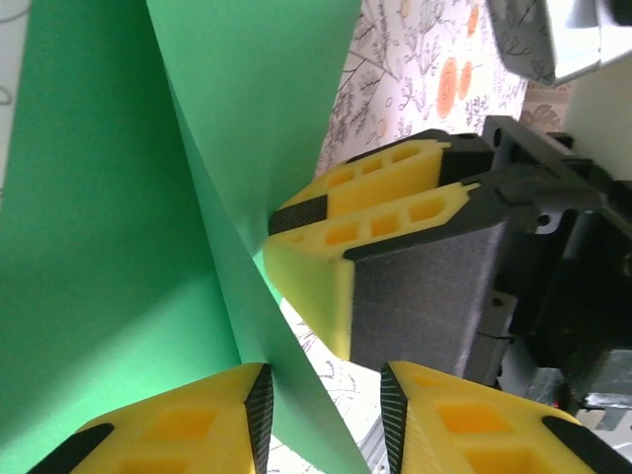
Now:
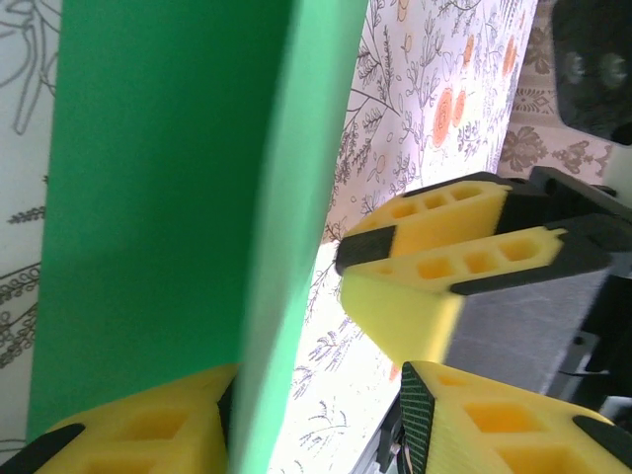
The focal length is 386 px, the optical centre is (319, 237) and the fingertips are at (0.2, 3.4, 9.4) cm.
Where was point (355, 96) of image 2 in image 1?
[351, 58]
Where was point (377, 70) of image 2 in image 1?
[372, 33]
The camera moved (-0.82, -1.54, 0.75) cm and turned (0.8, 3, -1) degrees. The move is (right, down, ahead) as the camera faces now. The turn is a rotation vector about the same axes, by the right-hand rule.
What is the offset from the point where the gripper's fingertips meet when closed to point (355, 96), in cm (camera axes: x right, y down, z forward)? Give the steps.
In image 1: (351, 58)
Lens distortion: small
Corrected for the turn = (351, 58) rotated by (-0.8, -3, 1) degrees = (334, 65)
Parallax in y = 65 - 96 = -31 px
Pixels from centre = 65 - 237 = -172 px
Depth = (focal length × move down - pixels from centre × move ahead) / parallax = (386 × (-1.54) - (-172) × 0.75) / (-31) = (-594.44 - (-129)) / (-31) = -465.44 / (-31) = 15.0 cm
Right of the camera = (x - centre x) × depth / focal length = (355 - 319) × 15.0 / 386 = 1.4 cm
Down from the camera = (y - centre y) × depth / focal length = (96 - 237) × 15.0 / 386 = -5.5 cm
From the fingertips = (right, down, depth) - fingertips = (1.4, -5.5, 15.0) - (0.2, 3.4, 9.4) = (1.2, -8.9, 5.6) cm
Between the fingers? no
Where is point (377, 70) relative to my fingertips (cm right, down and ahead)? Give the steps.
In image 1: (372, 33)
Lens distortion: small
Corrected for the turn = (372, 33) rotated by (-0.8, -3, 1) degrees = (355, 42)
Parallax in y = 42 - 70 = -28 px
Pixels from centre = 42 - 237 = -195 px
Depth = (focal length × move down - pixels from centre × move ahead) / parallax = (386 × (-1.54) - (-195) × 0.75) / (-28) = (-594.44 - (-146.25)) / (-28) = -448.19 / (-28) = 16.0 cm
Right of the camera = (x - centre x) × depth / focal length = (377 - 319) × 16.0 / 386 = 2.4 cm
Down from the camera = (y - centre y) × depth / focal length = (70 - 237) × 16.0 / 386 = -6.9 cm
From the fingertips = (right, down, depth) - fingertips = (2.4, -6.9, 16.0) - (0.2, 3.4, 9.4) = (2.2, -10.3, 6.6) cm
Between the fingers? no
